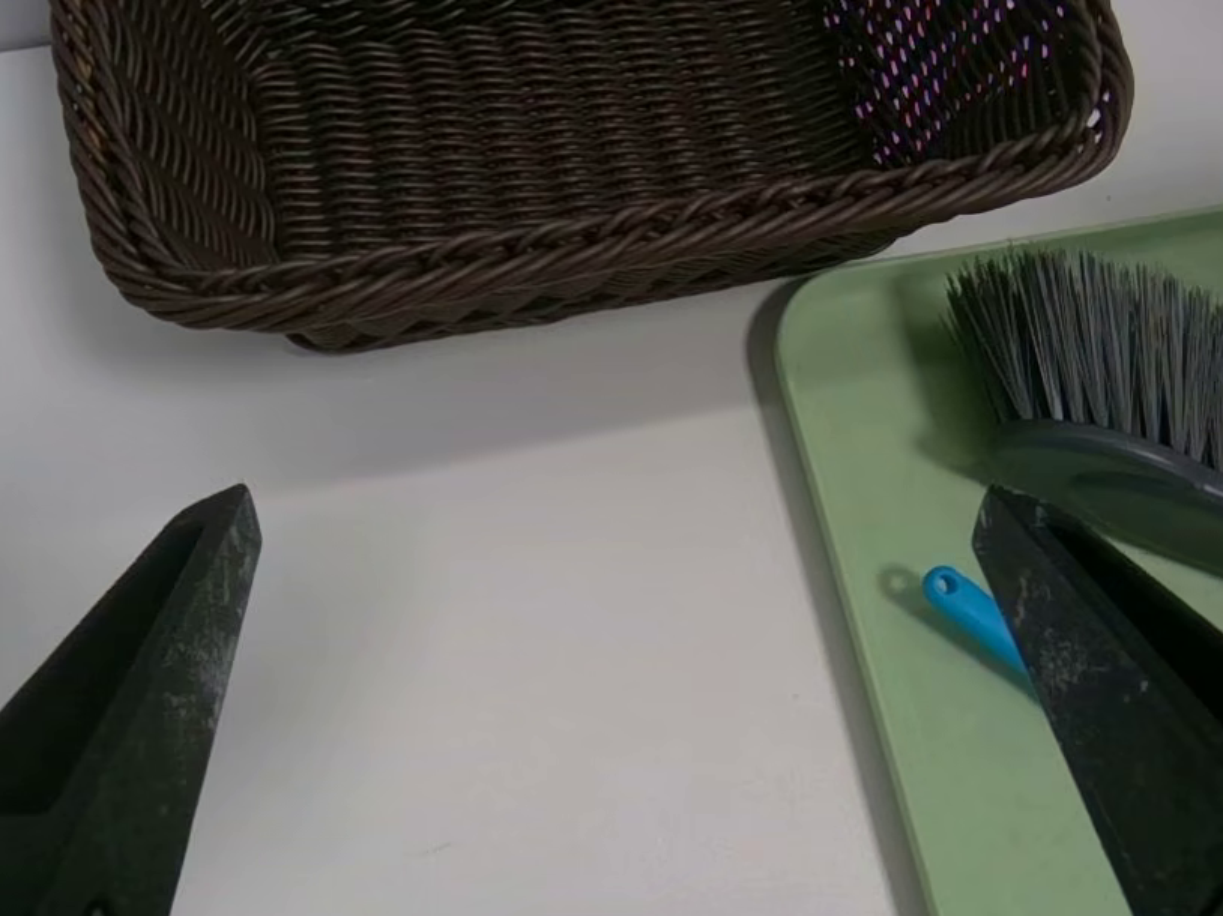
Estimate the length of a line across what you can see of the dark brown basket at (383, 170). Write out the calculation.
True size: about 28.2 cm
Opposite edges: (77, 174), (1091, 174)
Apparent size = 1091 - 77 = 1014 px
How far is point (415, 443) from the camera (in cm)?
35.0
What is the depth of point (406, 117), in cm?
37.6
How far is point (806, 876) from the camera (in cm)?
30.8
